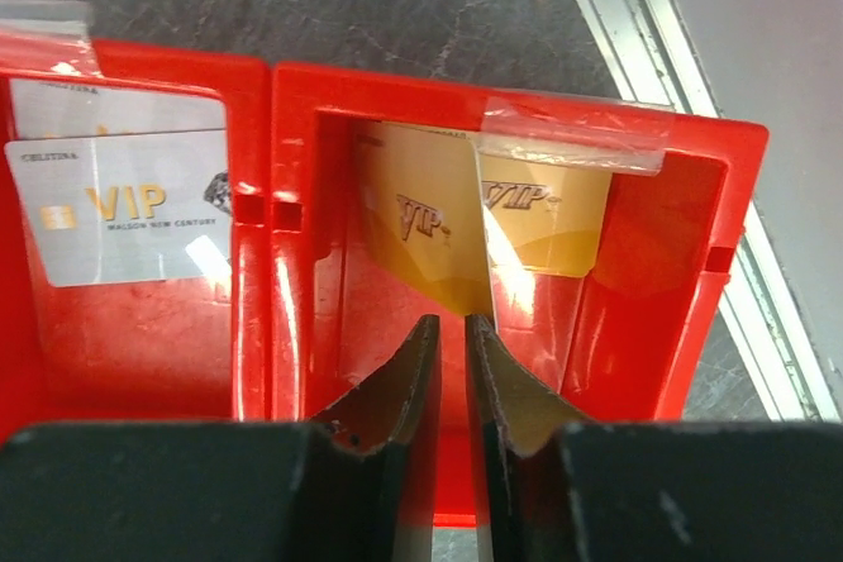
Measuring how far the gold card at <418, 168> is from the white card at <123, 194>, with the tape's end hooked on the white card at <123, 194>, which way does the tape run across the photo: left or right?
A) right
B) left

A) right

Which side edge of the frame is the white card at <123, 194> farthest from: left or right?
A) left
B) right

B) right

